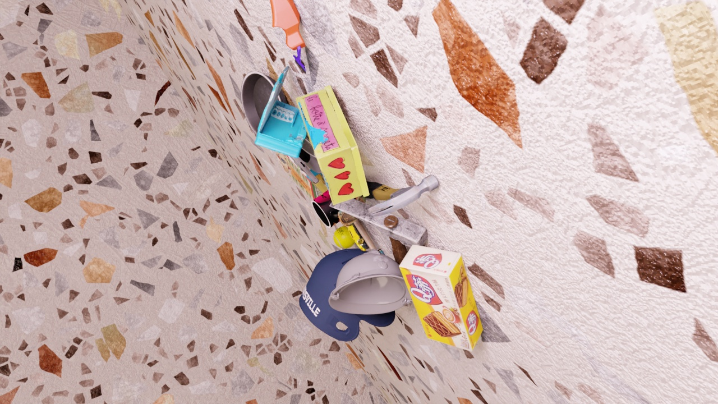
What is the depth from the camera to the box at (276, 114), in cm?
108.5
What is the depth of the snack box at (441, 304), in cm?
102.7
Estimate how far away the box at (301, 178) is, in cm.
151.3
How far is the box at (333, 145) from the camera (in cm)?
97.3
